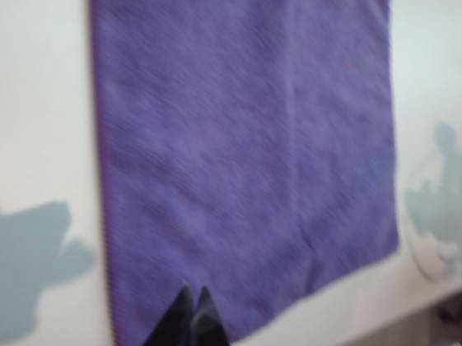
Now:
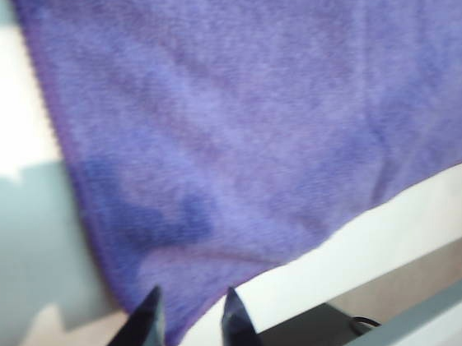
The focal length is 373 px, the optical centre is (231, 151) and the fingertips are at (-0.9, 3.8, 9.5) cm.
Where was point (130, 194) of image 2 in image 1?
[143, 280]
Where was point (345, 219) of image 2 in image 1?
[285, 304]
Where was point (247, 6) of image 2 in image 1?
[226, 163]
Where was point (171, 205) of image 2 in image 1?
[168, 290]
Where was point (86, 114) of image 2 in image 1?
[125, 227]
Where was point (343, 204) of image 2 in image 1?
[283, 292]
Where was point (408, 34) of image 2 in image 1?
[325, 176]
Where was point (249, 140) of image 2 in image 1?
[221, 245]
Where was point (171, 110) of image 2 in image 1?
[176, 225]
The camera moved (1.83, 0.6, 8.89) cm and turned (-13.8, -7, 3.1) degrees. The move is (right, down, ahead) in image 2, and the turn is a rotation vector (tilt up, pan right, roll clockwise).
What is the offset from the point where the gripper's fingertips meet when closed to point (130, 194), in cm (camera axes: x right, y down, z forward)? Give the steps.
Same point in image 1: (143, 280)
Lens distortion: small
Corrected for the turn = (143, 280) rotated by (13.8, 7, -3.1) degrees = (198, 187)
Parallax in x = 198 − 130 = 68 px
Pixels from centre = 198 − 231 = -33 px
Depth = (focal length × move right − pixels from centre × move ahead) ÷ parallax = (373 × 1.83 − (-33) × 8.89) ÷ 68 = (682.59 − (-293.37)) ÷ 68 = 975.96 ÷ 68 = 14.4 cm
Right of the camera = (x − centre x) × depth ÷ focal length = (130 − 231) × 14.4 ÷ 373 = -3.9 cm
Down from the camera = (y − centre y) × depth ÷ focal length = (194 − 151) × 14.4 ÷ 373 = 1.7 cm
From the fingertips = (right, down, depth) − fingertips = (-3.9, 1.7, 14.4) − (-0.9, 3.8, 9.5) = (-3.0, -2.1, 4.9) cm
Between the fingers? no
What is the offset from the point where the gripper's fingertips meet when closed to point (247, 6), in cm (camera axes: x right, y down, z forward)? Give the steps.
Same point in image 1: (226, 163)
Lens distortion: small
Corrected for the turn = (226, 163) rotated by (13.8, 7, -3.1) degrees = (271, 71)
Parallax in y = 71 − 6 = 65 px
Pixels from centre = 71 − 151 = -80 px
Depth = (focal length × move down − pixels from centre × move ahead) ÷ parallax = (373 × 0.6 − (-80) × 8.89) ÷ 65 = (223.8 − (-711.2)) ÷ 65 = 935 ÷ 65 = 14.4 cm
Right of the camera = (x − centre x) × depth ÷ focal length = (247 − 231) × 14.4 ÷ 373 = 0.6 cm
Down from the camera = (y − centre y) × depth ÷ focal length = (6 − 151) × 14.4 ÷ 373 = -5.6 cm
From the fingertips = (right, down, depth) − fingertips = (0.6, -5.6, 14.4) − (-0.9, 3.8, 9.5) = (1.5, -9.4, 4.9) cm
Between the fingers? no
